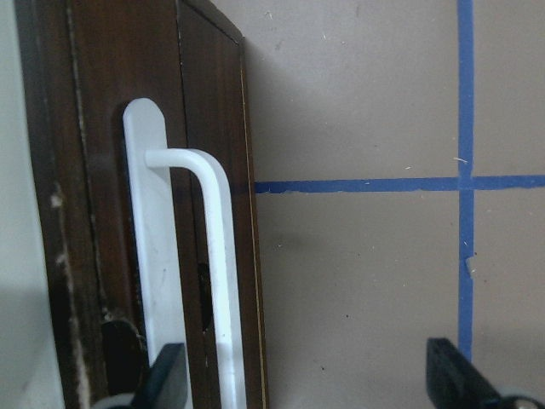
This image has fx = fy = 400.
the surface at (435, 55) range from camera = 28.1 centimetres
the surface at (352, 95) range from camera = 29.9 centimetres
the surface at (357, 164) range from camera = 30.4 centimetres
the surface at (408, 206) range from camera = 29.8 centimetres
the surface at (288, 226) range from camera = 32.4 centimetres
